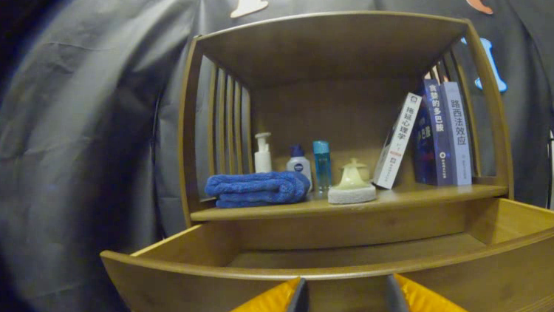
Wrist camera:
If you measured straight from the sponge at <352, 182> to the folded blue towel at <257, 188> with a ruler, what would you get? Answer in meters.
Answer:
0.159 meters
Tell me the distance from the camera to the white pump bottle at <263, 153>. Answer in meters.
Answer:
0.641 meters
How far does the camera sit from the folded blue towel at <257, 188>? Answer in meters.
Answer:
0.403 meters
The white pump bottle at <263, 153> from pixel <394, 8>, distance? Answer in meters.
Answer:
0.862 meters
What's the depth of pixel <394, 8> in this frame? Answer in meters.
Answer:
0.747 meters
Who's farther from the camera here, pixel <375, 126> or pixel <403, 249>?
Answer:
pixel <375, 126>
Is the sponge at <352, 182> nearer the camera than pixel <397, 134>, or is it the reverse?
Answer:
the sponge at <352, 182>
